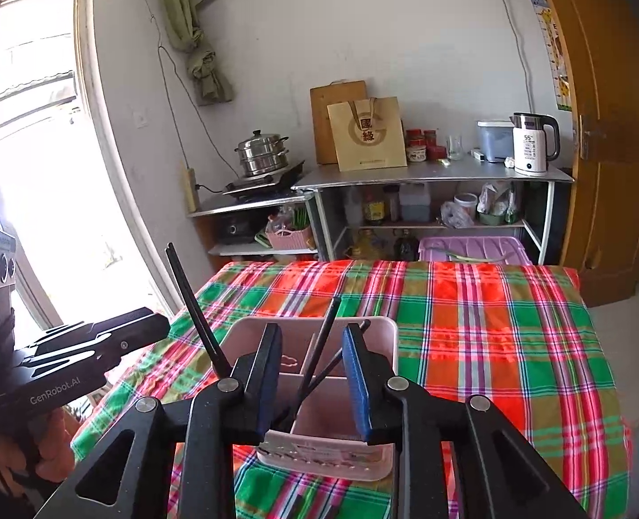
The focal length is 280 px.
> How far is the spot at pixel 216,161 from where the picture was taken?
1522 mm.
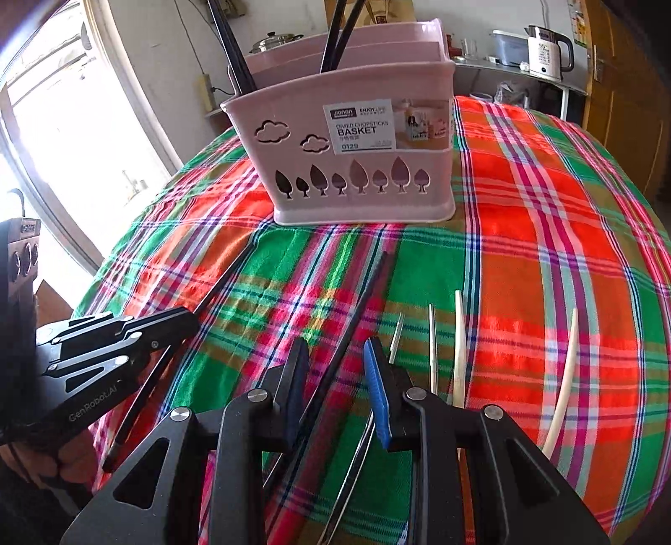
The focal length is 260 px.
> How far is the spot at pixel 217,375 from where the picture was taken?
137 mm.
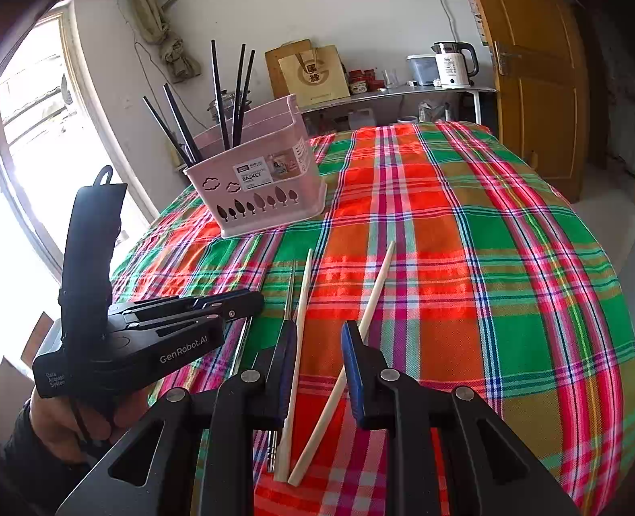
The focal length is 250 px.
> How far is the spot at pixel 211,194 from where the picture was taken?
280 mm.
